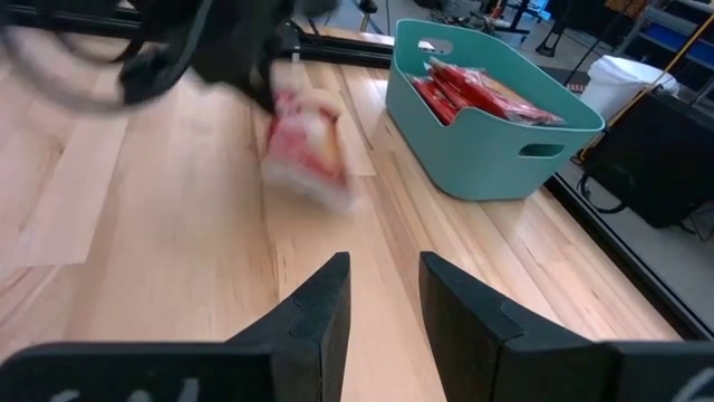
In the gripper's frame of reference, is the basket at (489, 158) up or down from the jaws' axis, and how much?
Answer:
The up/down move of the end effector in its own frame that lines it up with the basket at (489, 158) is 1.3 inches down.
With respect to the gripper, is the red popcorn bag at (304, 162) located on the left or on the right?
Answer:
For the red popcorn bag at (304, 162), it's left.
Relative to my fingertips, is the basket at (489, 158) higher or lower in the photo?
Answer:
The basket at (489, 158) is higher in the photo.
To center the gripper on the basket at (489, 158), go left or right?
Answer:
Going by the photo, right.
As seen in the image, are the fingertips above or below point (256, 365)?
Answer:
The fingertips appear above point (256, 365) in the image.
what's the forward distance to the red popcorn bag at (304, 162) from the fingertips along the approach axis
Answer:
That'd be 8.3 inches.
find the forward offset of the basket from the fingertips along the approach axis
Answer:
10.9 inches in the pointing direction.
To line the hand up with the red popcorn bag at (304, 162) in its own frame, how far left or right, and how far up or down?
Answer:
Shift 2.2 inches to the left and 0.9 inches down.
